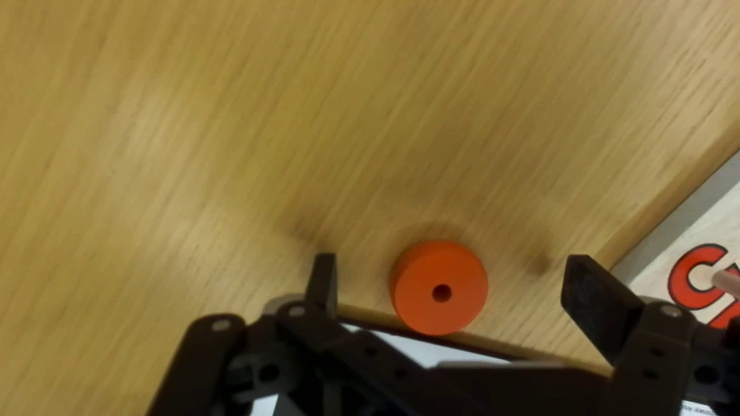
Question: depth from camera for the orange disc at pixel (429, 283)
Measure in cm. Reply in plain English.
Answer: I'd say 15.6 cm.

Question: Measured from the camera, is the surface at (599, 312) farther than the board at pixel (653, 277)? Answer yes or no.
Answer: no

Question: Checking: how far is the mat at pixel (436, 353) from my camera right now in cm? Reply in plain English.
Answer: It's roughly 17.0 cm from the lens.

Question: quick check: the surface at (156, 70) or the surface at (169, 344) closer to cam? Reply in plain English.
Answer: The surface at (156, 70), by the look of it.

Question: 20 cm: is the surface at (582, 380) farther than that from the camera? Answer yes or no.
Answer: no

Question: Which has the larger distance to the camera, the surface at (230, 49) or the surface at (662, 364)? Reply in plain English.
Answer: It's the surface at (230, 49).

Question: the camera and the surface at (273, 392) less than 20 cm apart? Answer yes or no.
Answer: yes

